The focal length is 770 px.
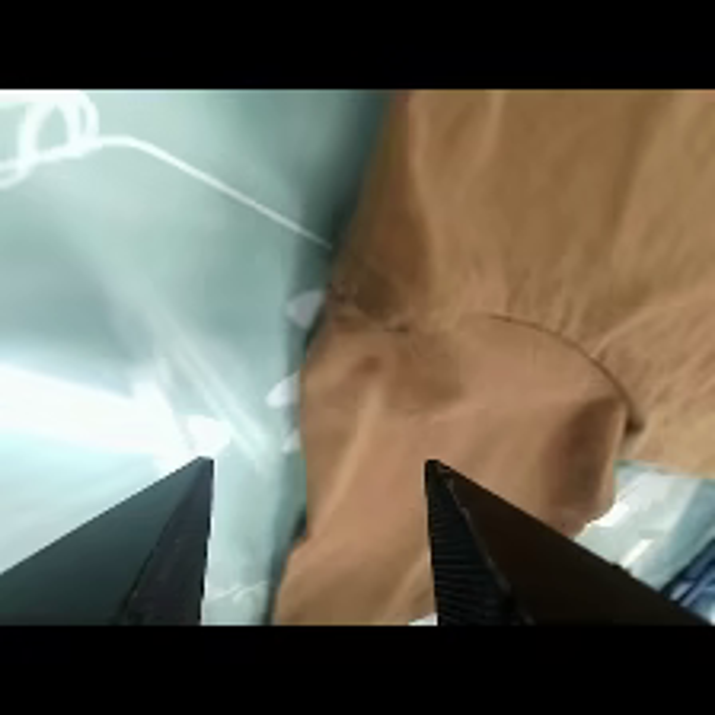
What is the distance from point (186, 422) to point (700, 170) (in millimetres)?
201

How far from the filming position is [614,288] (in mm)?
283

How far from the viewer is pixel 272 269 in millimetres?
178

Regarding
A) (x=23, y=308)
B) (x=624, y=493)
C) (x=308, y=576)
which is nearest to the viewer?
(x=23, y=308)

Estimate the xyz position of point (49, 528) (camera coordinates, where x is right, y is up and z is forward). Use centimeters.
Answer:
(-6.9, -3.9, 18.7)

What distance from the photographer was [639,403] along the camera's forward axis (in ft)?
1.19

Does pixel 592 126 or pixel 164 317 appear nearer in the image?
pixel 164 317

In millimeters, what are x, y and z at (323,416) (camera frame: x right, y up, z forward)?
(-3, -14, 222)

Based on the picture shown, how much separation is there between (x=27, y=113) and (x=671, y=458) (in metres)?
0.43

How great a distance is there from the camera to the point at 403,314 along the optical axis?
0.680ft

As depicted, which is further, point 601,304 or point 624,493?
point 624,493

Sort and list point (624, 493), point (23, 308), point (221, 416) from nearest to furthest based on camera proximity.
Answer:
point (23, 308), point (221, 416), point (624, 493)

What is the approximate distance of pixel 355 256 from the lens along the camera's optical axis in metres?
0.19

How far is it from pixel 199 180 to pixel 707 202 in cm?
21.5

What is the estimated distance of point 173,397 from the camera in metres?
0.18

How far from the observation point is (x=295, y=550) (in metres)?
0.26

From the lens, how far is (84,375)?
16.5 centimetres

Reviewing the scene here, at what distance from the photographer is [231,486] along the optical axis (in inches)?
8.71

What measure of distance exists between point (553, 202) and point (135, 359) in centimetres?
13.4

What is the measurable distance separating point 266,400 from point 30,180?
0.09 m

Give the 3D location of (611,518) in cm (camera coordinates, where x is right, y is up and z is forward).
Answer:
(17.0, -9.1, 46.9)

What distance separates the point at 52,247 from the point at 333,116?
0.209ft
